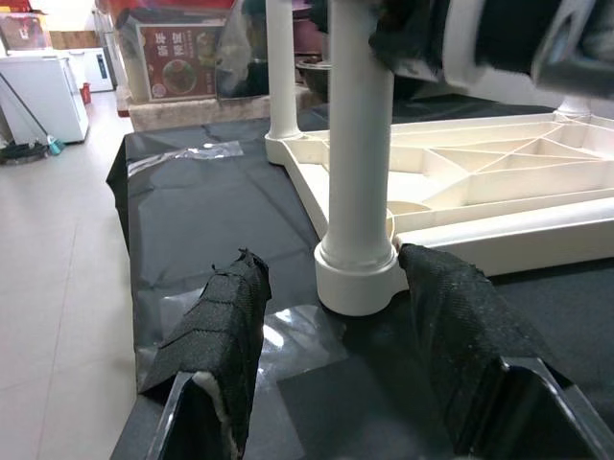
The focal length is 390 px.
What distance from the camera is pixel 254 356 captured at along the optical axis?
0.271ft

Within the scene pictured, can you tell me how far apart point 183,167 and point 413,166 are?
0.30 m

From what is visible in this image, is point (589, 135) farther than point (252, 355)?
Yes

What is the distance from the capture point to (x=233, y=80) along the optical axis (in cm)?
111.0

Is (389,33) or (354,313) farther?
(354,313)

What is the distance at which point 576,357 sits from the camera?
0.21 m

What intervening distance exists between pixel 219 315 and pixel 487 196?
33.4 centimetres

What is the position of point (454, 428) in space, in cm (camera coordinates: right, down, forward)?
(2.6, 3.7, 7.2)

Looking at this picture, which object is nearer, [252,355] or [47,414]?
[252,355]

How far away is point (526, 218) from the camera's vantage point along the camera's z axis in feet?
0.89

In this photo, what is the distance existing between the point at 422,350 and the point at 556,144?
0.48 metres

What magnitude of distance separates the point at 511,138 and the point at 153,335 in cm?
49.8

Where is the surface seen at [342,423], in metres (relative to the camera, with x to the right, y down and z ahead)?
(0.015, 0.091, 0.183)

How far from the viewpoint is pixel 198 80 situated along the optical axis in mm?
1095

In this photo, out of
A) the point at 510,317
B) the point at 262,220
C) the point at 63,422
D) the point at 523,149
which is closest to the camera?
the point at 510,317

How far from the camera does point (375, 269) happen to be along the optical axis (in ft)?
0.77

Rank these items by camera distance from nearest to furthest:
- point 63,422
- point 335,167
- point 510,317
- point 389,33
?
1. point 510,317
2. point 389,33
3. point 335,167
4. point 63,422

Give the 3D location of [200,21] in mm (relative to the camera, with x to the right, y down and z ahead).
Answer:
(-294, -558, 1039)

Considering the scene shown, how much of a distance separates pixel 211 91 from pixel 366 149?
1.03 meters

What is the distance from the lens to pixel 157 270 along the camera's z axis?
1.007 feet

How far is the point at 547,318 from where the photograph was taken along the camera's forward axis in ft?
0.79

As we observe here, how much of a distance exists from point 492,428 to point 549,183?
1.173ft

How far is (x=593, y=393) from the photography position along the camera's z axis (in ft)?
0.63
